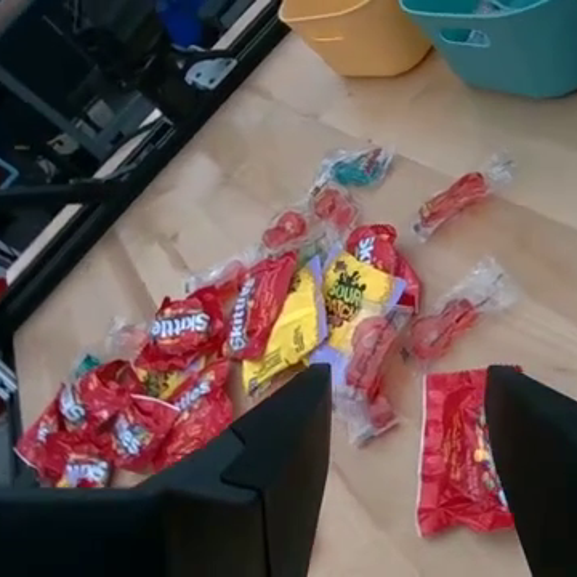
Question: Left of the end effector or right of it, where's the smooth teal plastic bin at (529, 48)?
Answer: From what I can see, right.

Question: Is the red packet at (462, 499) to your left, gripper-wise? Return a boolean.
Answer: False

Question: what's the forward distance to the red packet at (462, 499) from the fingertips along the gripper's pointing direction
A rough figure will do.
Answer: About 0.09 m, forward only.

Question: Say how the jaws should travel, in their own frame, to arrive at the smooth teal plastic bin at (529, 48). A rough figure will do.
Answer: It's 0.09 m to the right, 0.08 m up and 0.24 m forward in the gripper's frame.

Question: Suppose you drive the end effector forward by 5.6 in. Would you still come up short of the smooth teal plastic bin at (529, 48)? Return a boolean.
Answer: True

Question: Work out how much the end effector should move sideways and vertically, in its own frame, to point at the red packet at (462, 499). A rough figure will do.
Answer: The alignment correction needed for the red packet at (462, 499) in the gripper's frame is 0.04 m to the right and 0.12 m down.

